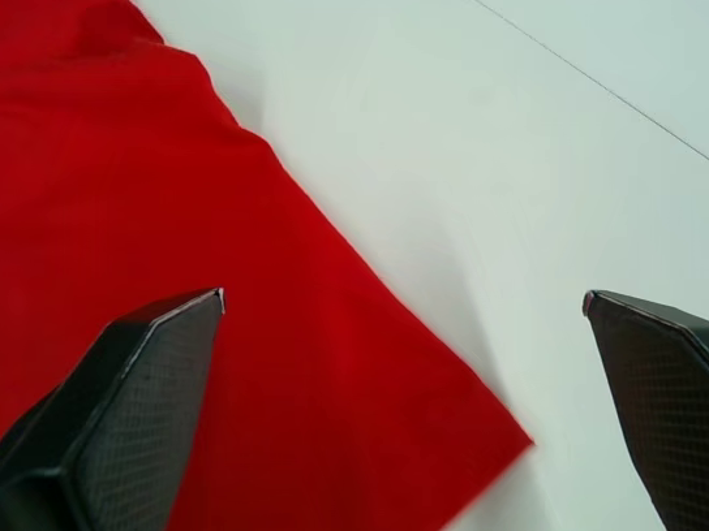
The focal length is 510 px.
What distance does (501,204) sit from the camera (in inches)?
6.28

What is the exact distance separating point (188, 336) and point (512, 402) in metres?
0.082

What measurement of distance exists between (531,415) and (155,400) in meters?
0.091

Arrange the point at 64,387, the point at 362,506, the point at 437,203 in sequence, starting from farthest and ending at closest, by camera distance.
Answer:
the point at 437,203
the point at 362,506
the point at 64,387

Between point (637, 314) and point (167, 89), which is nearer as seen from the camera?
point (637, 314)

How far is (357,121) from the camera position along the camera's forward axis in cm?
17.6

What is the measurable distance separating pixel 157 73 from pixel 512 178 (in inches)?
4.82

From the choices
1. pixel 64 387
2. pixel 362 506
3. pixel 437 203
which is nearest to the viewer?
pixel 64 387

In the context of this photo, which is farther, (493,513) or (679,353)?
(493,513)

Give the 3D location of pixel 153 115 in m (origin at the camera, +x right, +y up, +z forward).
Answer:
(-0.066, 0.049, 0.168)

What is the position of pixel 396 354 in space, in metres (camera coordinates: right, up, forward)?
(0.011, -0.023, 0.133)

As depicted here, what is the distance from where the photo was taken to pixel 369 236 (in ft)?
0.501

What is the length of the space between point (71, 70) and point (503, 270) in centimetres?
15.5

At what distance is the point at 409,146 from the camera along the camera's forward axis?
0.171 m

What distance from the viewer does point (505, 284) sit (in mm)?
145

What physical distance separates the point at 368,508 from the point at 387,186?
94 mm

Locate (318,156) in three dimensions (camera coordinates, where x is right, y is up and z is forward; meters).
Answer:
(-0.012, 0.036, 0.168)

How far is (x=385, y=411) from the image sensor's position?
0.124m

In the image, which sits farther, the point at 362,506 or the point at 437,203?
the point at 437,203

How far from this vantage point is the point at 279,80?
0.185m

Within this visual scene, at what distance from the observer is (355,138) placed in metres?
0.172

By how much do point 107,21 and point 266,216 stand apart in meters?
0.112

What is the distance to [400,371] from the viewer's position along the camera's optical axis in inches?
5.14
